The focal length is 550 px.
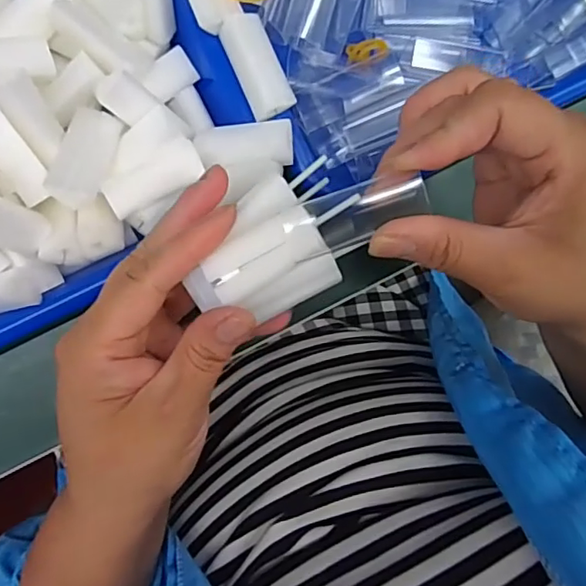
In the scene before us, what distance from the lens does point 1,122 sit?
0.747ft

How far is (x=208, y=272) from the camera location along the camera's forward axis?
210 mm

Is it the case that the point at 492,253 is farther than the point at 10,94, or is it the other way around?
the point at 10,94

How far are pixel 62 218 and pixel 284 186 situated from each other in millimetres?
103

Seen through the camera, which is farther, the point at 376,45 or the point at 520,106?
the point at 376,45

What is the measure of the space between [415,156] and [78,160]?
143mm

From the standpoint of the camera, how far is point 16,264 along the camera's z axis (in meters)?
0.24

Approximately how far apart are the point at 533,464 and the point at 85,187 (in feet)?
0.74

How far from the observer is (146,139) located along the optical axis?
0.25 metres

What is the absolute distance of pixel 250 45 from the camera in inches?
9.95

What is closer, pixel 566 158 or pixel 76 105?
pixel 566 158

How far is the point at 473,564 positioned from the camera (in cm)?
22.0

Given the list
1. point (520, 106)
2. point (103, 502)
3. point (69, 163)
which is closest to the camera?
point (520, 106)

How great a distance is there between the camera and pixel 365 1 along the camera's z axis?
0.28 meters

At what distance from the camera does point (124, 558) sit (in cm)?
23.1

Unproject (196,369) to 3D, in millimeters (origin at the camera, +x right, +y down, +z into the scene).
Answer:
(-36, 29, 205)

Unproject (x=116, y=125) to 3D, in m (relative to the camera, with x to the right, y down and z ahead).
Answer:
(-0.080, -0.076, 0.250)

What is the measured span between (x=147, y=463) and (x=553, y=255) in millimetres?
167

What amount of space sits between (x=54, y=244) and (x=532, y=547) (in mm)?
233

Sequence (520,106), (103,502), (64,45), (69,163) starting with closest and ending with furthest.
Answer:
1. (520,106)
2. (103,502)
3. (69,163)
4. (64,45)

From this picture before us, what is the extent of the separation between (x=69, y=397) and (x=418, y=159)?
0.15 m

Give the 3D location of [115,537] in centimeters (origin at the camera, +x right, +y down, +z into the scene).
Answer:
(-7.2, 9.9, 22.3)

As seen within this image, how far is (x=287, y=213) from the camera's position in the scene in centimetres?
20.4
